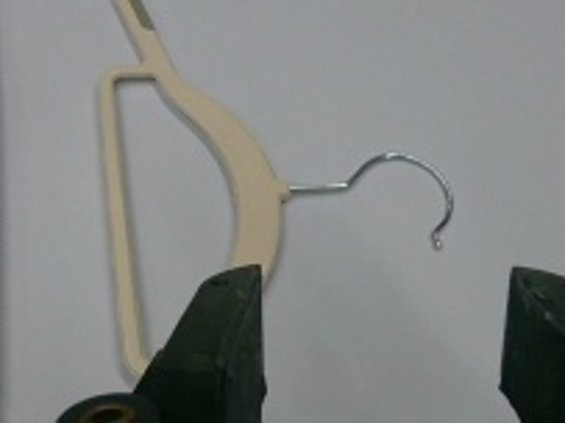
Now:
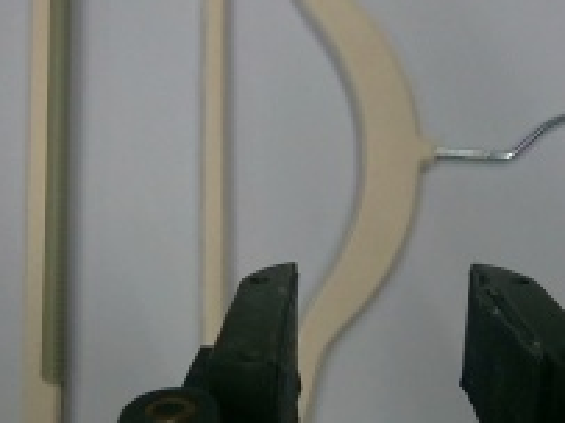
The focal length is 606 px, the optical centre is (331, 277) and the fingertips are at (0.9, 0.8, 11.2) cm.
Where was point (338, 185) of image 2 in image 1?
[219, 220]
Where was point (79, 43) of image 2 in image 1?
out of view
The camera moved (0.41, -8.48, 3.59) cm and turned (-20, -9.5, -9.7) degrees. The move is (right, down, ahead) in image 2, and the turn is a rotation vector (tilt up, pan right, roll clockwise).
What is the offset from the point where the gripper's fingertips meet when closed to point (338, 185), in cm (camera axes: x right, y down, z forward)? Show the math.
In image 1: (219, 220)
Lens distortion: small
Without the rotation = (219, 220) rotated by (20, 9.5, 9.7) degrees = (346, -19)
Shift in y = -19 − 185 = -204 px
Pixels from centre = -19 − 277 = -296 px
Depth = (focal length × move down − pixels from centre × move ahead) / shift = (606 × (-8.48) − (-296) × 3.59) / (-204) = (-5138.88 − (-1062.64)) / (-204) = -4076.24 / (-204) = 20.0 cm
Right of the camera = (x − centre x) × depth / focal length = (338 − 331) × 20.0 / 606 = 0.2 cm
Down from the camera = (y − centre y) × depth / focal length = (185 − 277) × 20.0 / 606 = -3.0 cm
Offset = (right, down, depth) − fingertips = (0.2, -3.0, 20.0) − (0.9, 0.8, 11.2) = (-0.7, -3.8, 8.8) cm
Would closing now pinch that exact spot? no
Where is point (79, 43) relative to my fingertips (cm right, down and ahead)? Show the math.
In image 1: out of view, so can't triangulate
Depth ≈ 20.2 cm
Right of the camera = (x − centre x) × depth / focal length = (79 − 331) × 20.2 / 606 = -8.4 cm
Down from the camera = (y − centre y) × depth / focal length = (43 − 277) × 20.2 / 606 = -7.8 cm
Offset = (right, down, depth) − fingertips = (-8.4, -7.8, 20.2) − (0.9, 0.8, 11.2) = (-9.3, -8.6, 9.0) cm
Would closing now pinch that exact spot? no
